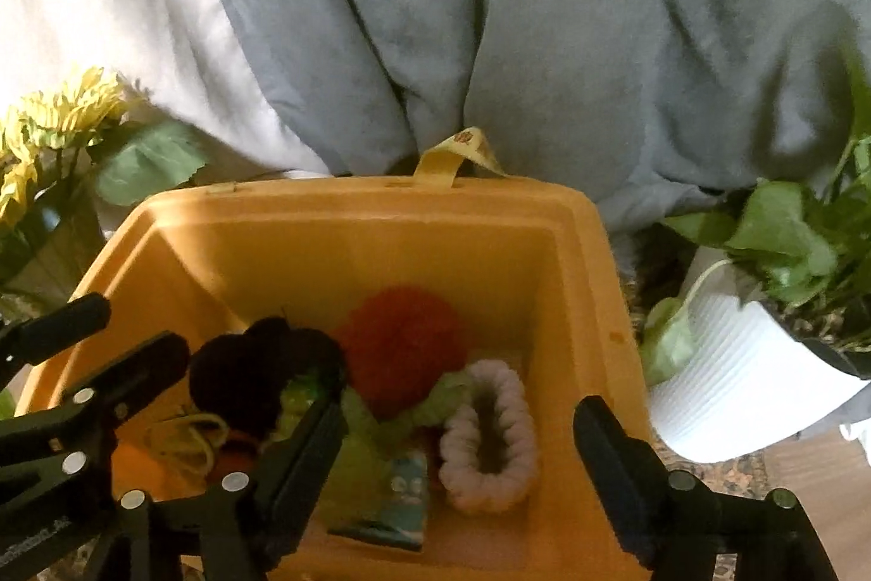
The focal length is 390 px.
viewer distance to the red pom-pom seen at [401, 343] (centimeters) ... 20.7
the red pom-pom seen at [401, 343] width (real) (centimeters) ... 7.2
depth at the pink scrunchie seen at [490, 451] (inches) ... 7.6
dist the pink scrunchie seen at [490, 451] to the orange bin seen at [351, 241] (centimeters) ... 13.7
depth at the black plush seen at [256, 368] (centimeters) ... 22.6
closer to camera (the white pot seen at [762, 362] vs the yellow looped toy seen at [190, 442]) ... white pot
